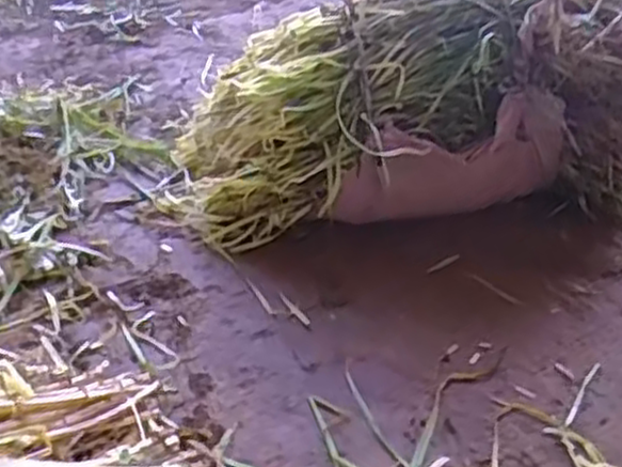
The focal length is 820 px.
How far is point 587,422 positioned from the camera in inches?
40.47

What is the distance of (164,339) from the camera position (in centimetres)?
111.6

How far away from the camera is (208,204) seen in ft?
4.359

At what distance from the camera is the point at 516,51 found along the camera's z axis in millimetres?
1316

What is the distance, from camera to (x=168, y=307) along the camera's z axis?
3.858ft

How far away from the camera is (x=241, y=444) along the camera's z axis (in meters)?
0.964

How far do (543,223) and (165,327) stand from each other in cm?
64.5

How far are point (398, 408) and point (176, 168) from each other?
0.656m

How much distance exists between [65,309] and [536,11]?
0.869 meters

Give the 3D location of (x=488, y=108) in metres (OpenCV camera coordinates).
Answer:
(0.282, -0.199, 1.295)

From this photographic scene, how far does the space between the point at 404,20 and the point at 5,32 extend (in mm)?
1168

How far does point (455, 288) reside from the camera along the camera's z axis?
4.097 feet

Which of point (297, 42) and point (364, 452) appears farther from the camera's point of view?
point (297, 42)

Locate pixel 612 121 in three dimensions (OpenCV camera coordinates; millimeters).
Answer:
(521, -193, 1395)

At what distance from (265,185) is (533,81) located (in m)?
0.468

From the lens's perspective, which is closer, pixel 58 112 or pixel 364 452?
pixel 364 452

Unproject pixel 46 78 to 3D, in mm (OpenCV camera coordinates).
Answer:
(-577, -338, 1821)

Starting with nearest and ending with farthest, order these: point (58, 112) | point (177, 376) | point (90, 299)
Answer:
point (177, 376) → point (90, 299) → point (58, 112)

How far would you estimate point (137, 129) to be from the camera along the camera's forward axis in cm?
160.4

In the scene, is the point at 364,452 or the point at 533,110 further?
the point at 533,110

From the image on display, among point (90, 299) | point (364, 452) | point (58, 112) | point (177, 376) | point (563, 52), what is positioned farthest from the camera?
point (58, 112)

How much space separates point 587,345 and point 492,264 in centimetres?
20.5

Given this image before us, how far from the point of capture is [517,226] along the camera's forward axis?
1.341m
